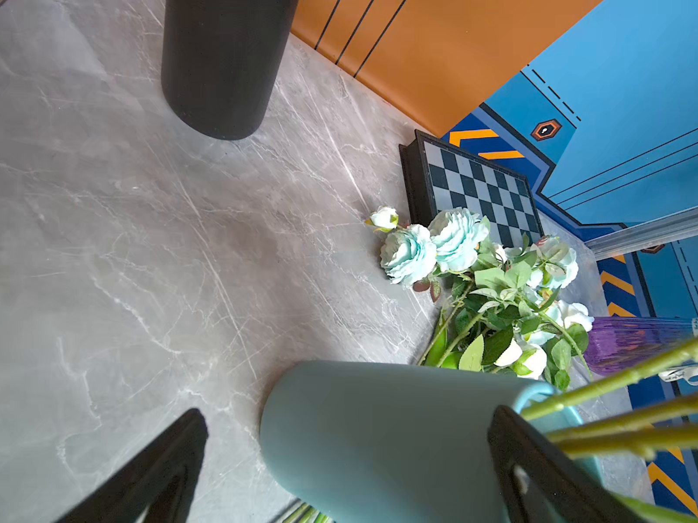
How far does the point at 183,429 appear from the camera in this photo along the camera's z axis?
0.265ft

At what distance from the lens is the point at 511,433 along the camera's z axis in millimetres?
87

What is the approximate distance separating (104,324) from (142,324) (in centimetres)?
2.3

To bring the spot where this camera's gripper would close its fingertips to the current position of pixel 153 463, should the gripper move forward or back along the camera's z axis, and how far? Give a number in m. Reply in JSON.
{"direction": "back", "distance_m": 0.027}

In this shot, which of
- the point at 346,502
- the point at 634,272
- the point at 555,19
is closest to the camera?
the point at 346,502

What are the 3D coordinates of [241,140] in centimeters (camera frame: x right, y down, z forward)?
(-11.8, -12.4, 32.0)

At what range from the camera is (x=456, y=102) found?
501 mm

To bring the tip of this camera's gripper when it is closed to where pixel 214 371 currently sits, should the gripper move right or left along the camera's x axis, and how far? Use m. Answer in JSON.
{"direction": "left", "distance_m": 0.113}

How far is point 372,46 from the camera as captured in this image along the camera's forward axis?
1.447 ft

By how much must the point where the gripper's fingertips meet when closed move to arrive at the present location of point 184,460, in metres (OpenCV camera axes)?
(-0.046, 0.002, -0.015)

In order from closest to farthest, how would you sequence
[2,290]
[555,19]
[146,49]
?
[2,290], [146,49], [555,19]

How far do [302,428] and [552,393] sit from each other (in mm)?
150

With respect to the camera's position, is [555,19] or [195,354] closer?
[195,354]

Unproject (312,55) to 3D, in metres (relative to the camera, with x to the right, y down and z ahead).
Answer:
(-0.053, -0.279, 0.419)

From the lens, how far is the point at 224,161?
304mm

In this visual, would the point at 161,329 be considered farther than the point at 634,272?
No

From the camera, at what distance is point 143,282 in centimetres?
23.9

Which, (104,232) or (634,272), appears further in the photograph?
(634,272)

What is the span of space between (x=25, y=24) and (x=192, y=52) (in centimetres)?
15.2

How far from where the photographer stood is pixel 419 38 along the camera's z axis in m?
0.422

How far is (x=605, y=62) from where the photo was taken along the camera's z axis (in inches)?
16.68

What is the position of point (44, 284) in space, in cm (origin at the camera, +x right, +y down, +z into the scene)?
(-21.5, 1.5, 20.8)

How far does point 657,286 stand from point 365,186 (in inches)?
31.09

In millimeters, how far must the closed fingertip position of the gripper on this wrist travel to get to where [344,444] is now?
81

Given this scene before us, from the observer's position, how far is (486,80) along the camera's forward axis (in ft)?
1.519

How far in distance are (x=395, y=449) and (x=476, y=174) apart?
464mm

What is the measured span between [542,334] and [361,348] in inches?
12.33
